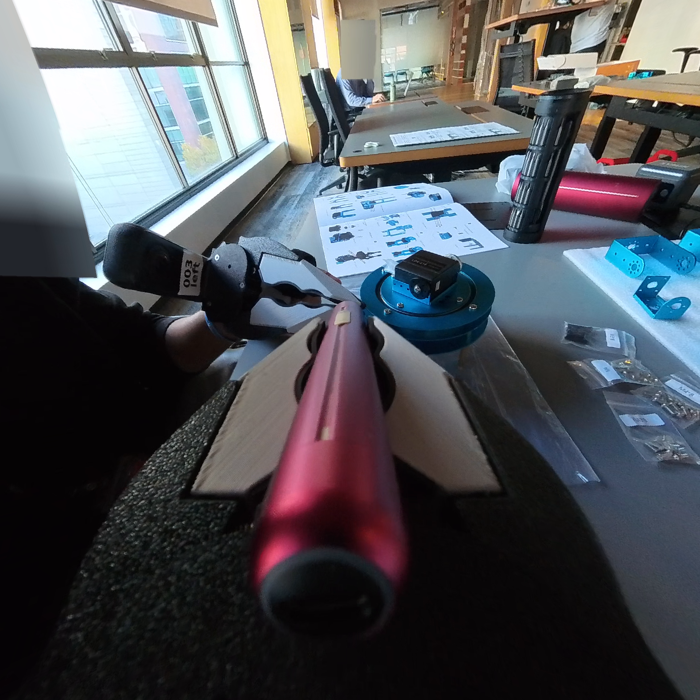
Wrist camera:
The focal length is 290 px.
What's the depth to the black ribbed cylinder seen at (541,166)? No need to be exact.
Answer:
40cm
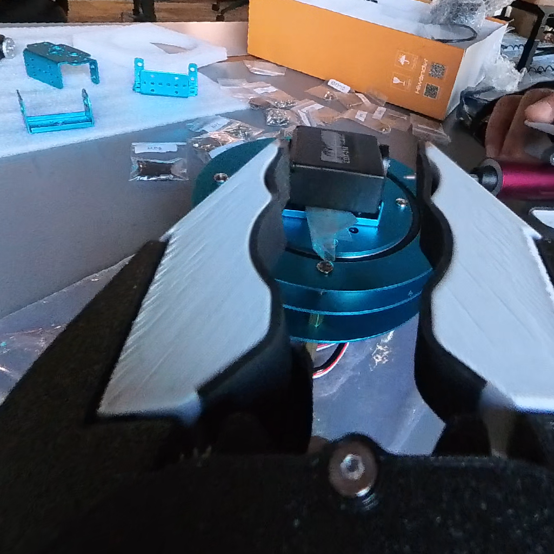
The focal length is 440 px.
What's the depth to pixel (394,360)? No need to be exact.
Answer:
23cm
